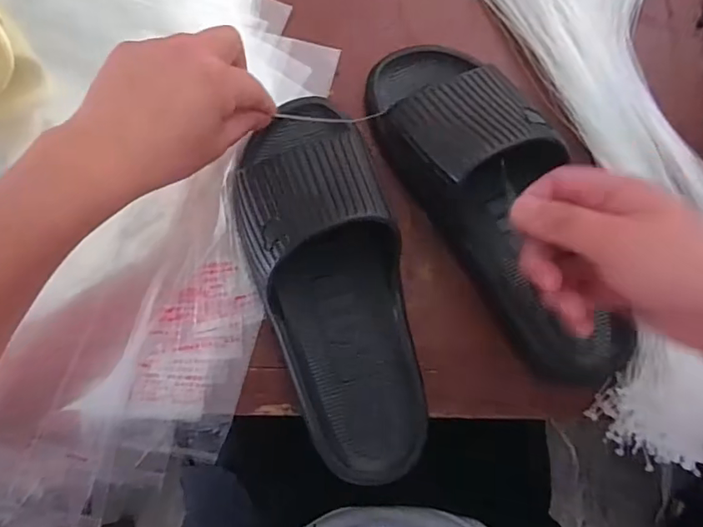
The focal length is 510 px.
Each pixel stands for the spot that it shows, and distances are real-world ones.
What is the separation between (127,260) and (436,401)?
0.826ft

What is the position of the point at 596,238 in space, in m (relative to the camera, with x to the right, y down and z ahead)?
(0.131, -0.014, 0.288)

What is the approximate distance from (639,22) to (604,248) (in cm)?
29.0

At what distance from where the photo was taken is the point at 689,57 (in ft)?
1.50

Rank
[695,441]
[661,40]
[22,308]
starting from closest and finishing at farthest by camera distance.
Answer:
[22,308], [695,441], [661,40]

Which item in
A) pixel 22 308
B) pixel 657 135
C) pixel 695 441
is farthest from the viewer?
pixel 657 135

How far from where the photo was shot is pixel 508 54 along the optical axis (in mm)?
435

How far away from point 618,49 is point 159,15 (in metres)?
0.38

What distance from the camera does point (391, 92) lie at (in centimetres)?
40.8

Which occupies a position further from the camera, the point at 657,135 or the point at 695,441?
the point at 657,135

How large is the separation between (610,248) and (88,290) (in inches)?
13.17

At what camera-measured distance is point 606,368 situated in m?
0.38

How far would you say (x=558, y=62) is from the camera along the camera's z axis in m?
0.43

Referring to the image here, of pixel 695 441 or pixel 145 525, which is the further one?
pixel 145 525

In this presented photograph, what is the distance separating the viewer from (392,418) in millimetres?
356

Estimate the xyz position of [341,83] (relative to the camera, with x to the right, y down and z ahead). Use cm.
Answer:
(-0.9, -14.9, 42.7)

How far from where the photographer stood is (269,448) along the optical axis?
0.49 metres

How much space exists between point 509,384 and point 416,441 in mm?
86

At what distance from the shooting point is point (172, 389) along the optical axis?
0.36 m

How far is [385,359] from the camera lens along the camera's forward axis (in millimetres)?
362

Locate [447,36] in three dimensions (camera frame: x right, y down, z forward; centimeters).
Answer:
(8.0, -19.1, 44.1)

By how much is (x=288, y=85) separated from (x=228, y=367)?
0.764 ft

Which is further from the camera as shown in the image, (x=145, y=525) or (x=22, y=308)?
(x=145, y=525)
